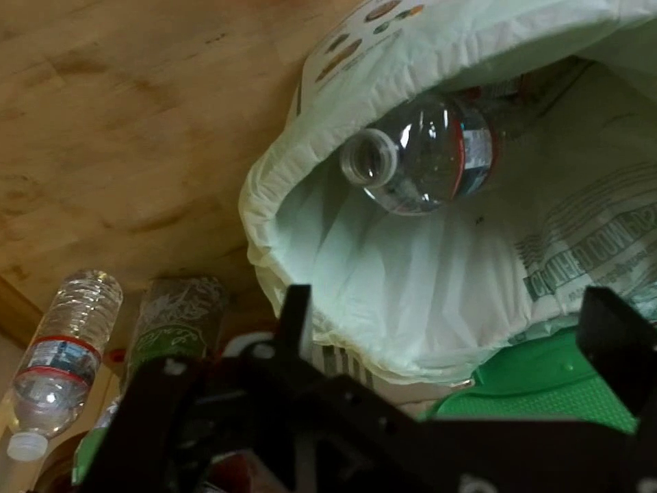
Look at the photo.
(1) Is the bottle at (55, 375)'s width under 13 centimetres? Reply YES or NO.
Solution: YES
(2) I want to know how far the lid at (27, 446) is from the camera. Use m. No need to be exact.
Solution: 0.41 metres
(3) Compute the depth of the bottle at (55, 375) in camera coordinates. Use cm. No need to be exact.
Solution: 45 centimetres
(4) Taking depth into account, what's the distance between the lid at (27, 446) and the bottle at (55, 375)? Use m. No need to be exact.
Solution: 0.06 metres
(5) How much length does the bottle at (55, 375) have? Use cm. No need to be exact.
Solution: 20 centimetres
